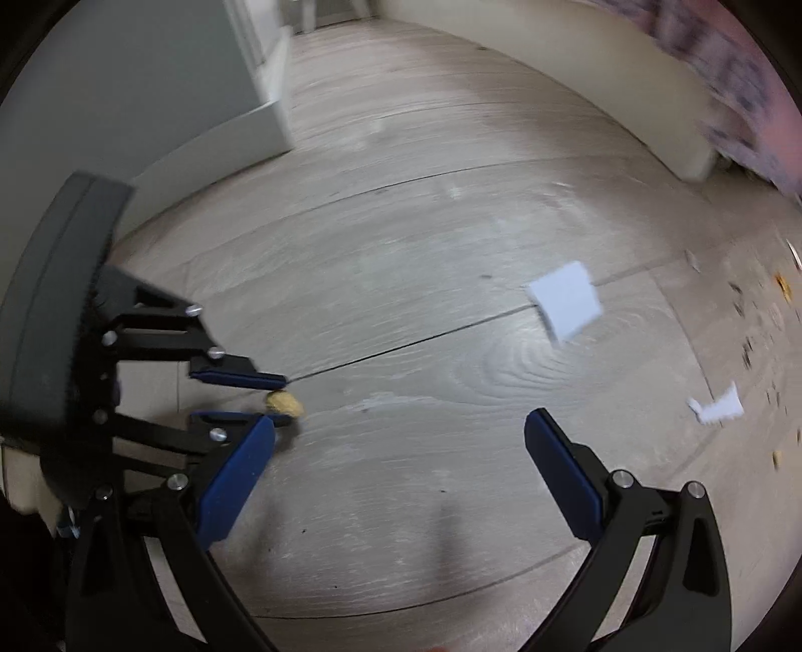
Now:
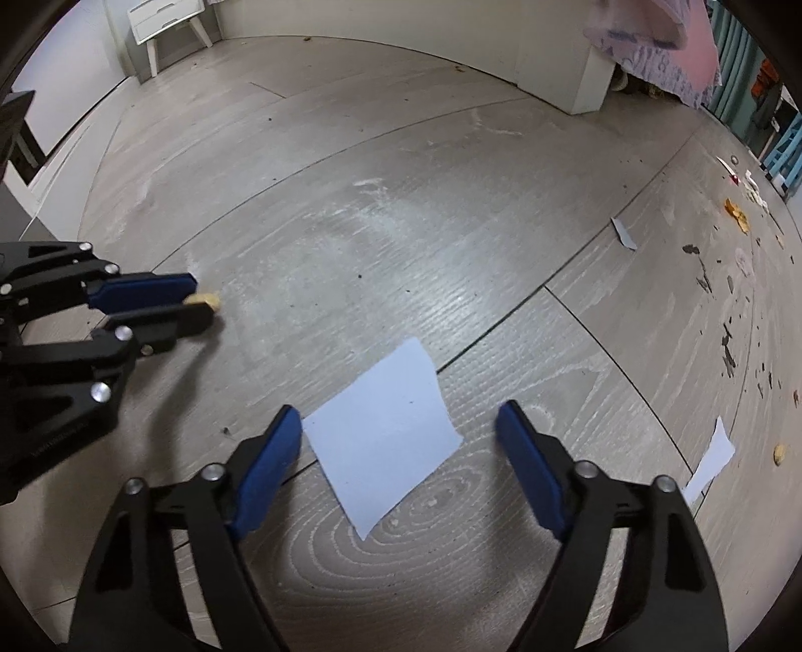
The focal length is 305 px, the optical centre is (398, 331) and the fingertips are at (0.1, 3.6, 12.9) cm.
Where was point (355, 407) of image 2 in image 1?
[560, 284]
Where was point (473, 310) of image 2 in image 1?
[614, 266]
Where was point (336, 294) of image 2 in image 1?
[551, 233]
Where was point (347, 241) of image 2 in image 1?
[555, 211]
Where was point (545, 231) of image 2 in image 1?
[652, 244]
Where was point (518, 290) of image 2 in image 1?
[635, 265]
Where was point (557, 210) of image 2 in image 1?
[660, 236]
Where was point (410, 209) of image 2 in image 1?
[587, 207]
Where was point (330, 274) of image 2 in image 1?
[548, 223]
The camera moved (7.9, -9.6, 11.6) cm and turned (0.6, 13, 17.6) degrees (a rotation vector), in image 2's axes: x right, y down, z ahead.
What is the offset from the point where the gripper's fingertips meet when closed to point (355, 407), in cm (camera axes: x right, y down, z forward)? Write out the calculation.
Match in image 1: (560, 284)
Lens distortion: too large to triangulate
Depth ≈ 12.3 cm
Right of the camera = (x − centre x) × depth ÷ focal length = (355 − 398) × 12.3 ÷ 305 = -1.7 cm
Down from the camera = (y − centre y) × depth ÷ focal length = (407 − 331) × 12.3 ÷ 305 = 3.1 cm
From the fingertips = (right, down, depth) − fingertips = (-1.7, 3.1, 12.3) − (0.1, 3.6, 12.9) = (-1.8, -0.5, -0.6) cm
Is that point where the fingertips would close? yes
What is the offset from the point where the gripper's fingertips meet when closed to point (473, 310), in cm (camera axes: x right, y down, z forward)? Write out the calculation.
Match in image 1: (614, 266)
Lens distortion: too large to triangulate
Depth ≈ 14.0 cm
Right of the camera ≈ 3.6 cm
Down from the camera ≈ -1.0 cm
From the fingertips = (right, down, depth) − fingertips = (3.6, -1.0, 14.0) − (0.1, 3.6, 12.9) = (3.5, -4.6, 1.1) cm
Is that point where the fingertips would close? no
